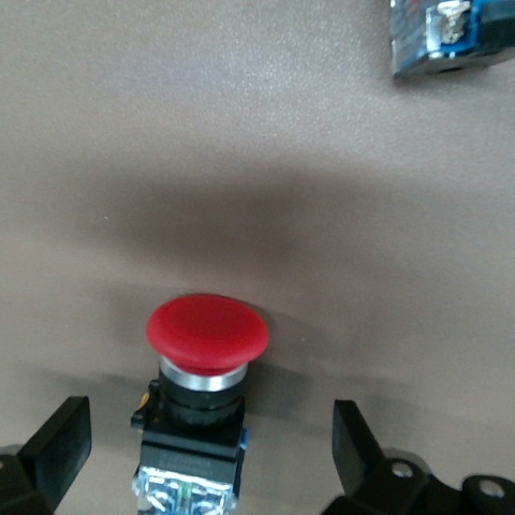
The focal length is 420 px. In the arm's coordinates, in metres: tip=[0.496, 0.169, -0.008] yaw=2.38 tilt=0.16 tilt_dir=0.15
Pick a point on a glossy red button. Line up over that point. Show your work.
Glossy red button: pixel (207, 326)
Where the gripper would land: (215, 410)
Gap right in the image: about 0.002 m
Gap up in the image: about 0.045 m
Image right, in the arm's axes = (cos(yaw), sin(yaw)) = (cos(2.38), sin(2.38)) = (-0.724, 0.690)
Image up, in the arm's axes = (-sin(yaw), cos(yaw)) = (-0.690, -0.724)
Move = gap right * image right + gap up * image up = 0.002 * (-0.724, 0.690) + 0.045 * (-0.690, -0.724) = (-0.032, -0.031) m
Target = tip + move = (0.496, 0.169) + (-0.032, -0.031) = (0.464, 0.138) m
Length of the move = sqrt((-0.032)^2 + (-0.031)^2) = 0.045 m
Lined up before the move (within 0.02 m)? 0.045 >= 0.02, so no
